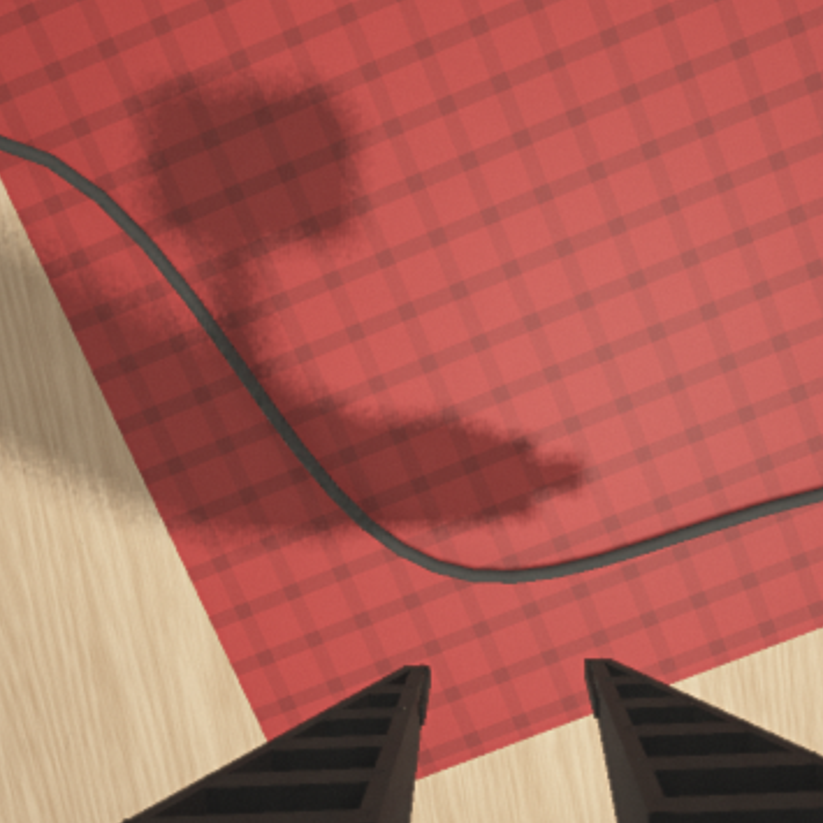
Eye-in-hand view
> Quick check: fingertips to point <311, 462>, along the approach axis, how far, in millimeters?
Still 100 millimeters.
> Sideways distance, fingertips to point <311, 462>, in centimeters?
I'd say 6.4 centimeters left.
